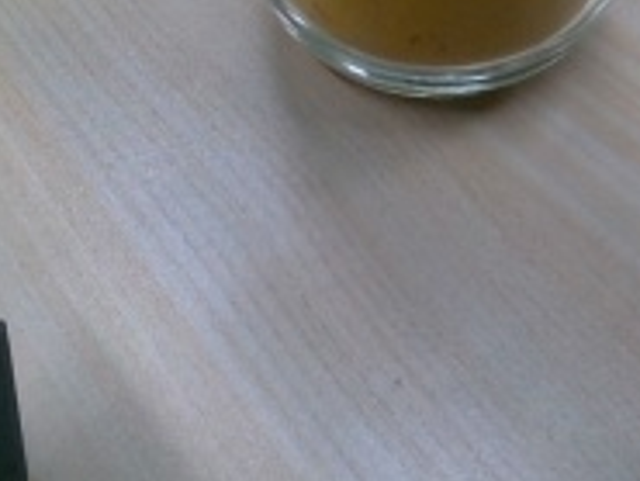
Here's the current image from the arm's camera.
distance camera to the spot at column 281, row 15	6.9 in
depth reading for the spot at column 610, row 250	6.2 in
distance from camera to the spot at column 309, row 143	6.7 in
which nearer the spot at column 589, row 74 or the spot at column 458, row 19	the spot at column 458, row 19
